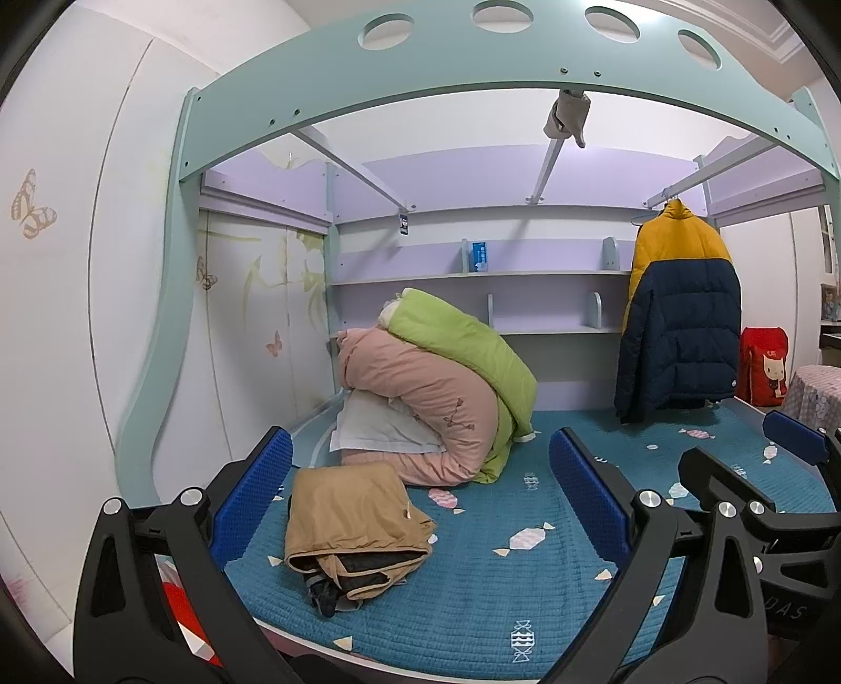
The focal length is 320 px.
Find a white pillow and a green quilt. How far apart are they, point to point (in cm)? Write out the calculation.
White pillow: pixel (379, 432), depth ≈ 95.4 cm
Green quilt: pixel (461, 343), depth ≈ 101.8 cm
Gap in the image plane ≈ 37.1 cm
Depth gap = 101.8 − 95.4 = 6.4 cm
Distance = √(gap in the image plane² + depth gap²) = √(37.1² + 6.4²) = 37.6 cm
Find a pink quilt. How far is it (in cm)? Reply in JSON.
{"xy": [421, 399], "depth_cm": 92.0}
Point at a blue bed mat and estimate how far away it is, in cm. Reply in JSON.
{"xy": [473, 590], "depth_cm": 50.3}
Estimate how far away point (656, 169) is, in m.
1.050
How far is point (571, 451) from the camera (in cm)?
9.8
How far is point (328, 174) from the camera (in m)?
1.377
